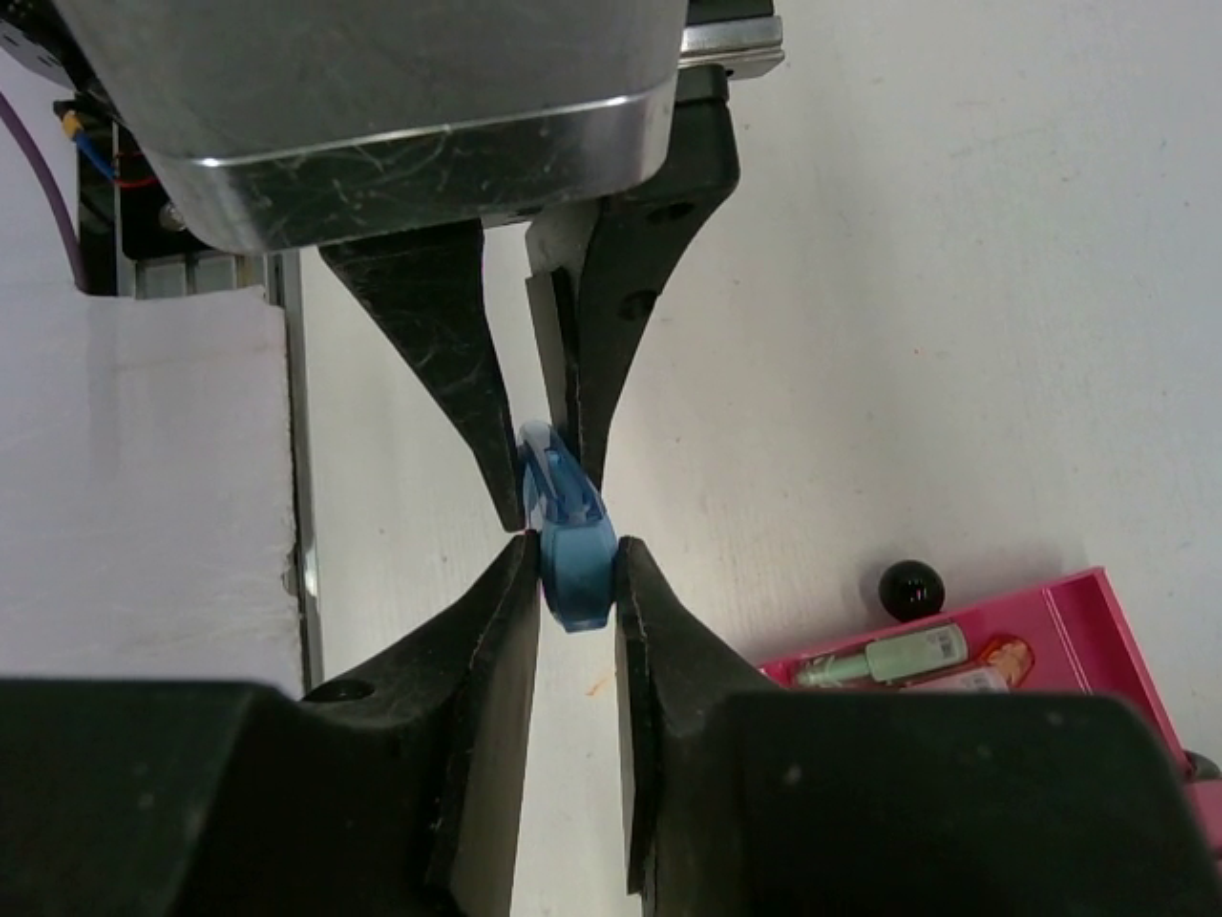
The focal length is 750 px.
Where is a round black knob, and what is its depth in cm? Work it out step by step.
Position in the image: (909, 587)
Edges: (879, 591), (944, 591)
Apparent size = 944 − 879 = 65 px
Physical size ≈ 2.9 cm
Depth = focal length × physical size / apparent size = 750 × 2.9 / 65 = 33.5 cm
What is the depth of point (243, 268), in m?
0.428
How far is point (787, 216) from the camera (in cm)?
42.0
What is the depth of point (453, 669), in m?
0.082
